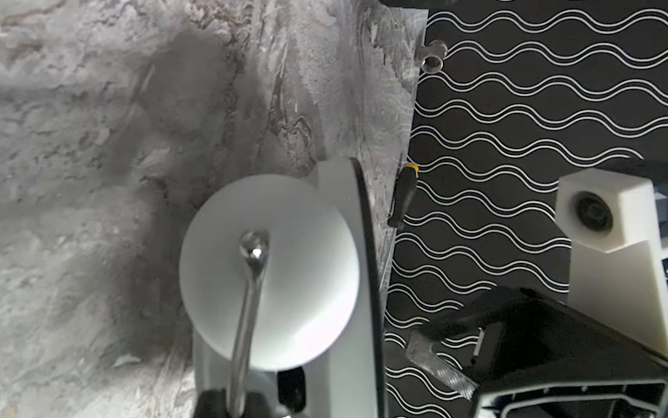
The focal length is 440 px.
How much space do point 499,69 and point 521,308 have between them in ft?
1.649

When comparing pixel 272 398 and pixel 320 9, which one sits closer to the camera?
pixel 272 398

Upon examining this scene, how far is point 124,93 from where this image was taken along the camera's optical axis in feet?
0.404

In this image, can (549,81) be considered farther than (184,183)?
Yes

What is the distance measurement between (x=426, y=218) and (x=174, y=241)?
61.8 cm

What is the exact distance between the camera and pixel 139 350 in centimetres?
15.5

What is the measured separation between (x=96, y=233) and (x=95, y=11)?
0.062 metres

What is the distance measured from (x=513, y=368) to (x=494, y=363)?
11mm

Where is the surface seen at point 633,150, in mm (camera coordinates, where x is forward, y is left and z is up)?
(667, -379, 76)

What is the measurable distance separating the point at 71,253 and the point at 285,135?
0.496 feet

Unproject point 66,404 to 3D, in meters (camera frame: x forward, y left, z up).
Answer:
(0.125, 0.083, -0.057)

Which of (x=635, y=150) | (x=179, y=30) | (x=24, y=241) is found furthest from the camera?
(x=635, y=150)

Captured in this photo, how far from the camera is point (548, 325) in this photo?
0.930 ft

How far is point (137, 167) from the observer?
13.5cm

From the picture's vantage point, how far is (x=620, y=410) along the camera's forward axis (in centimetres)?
24.5

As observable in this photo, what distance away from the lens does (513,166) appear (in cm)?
71.1

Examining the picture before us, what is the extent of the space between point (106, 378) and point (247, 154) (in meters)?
0.110

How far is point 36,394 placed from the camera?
113 millimetres

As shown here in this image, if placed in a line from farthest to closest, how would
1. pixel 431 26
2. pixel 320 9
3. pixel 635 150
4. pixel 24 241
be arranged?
pixel 431 26 → pixel 635 150 → pixel 320 9 → pixel 24 241

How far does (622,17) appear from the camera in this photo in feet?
2.160

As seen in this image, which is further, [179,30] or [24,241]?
[179,30]

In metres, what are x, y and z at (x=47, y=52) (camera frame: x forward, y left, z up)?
(0.095, 0.072, 0.037)

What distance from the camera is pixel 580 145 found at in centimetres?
68.4
